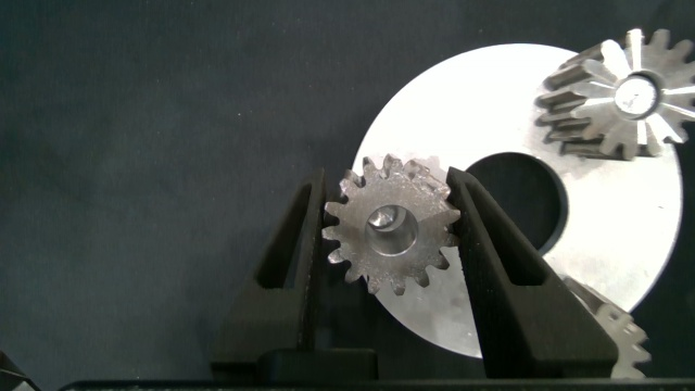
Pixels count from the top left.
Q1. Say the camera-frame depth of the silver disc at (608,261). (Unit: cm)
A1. Roughly 15 centimeters

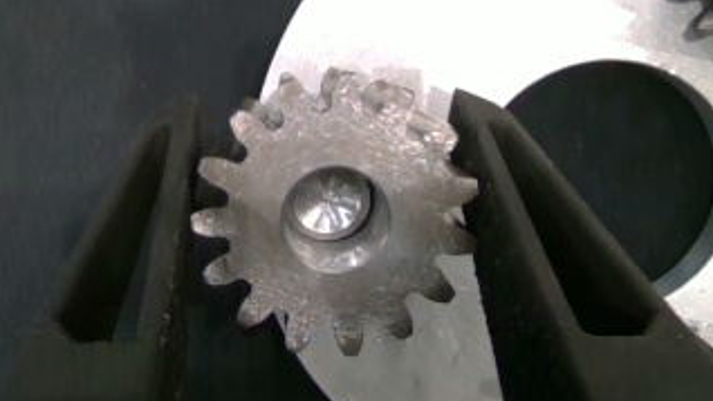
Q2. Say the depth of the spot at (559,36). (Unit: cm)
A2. Roughly 15 centimeters

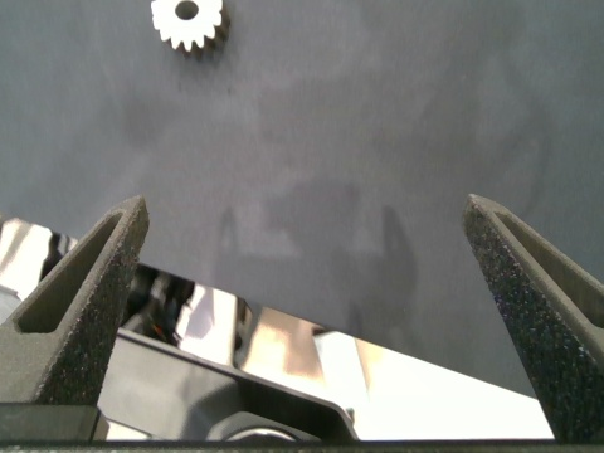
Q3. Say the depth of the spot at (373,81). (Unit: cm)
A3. Roughly 26 centimeters

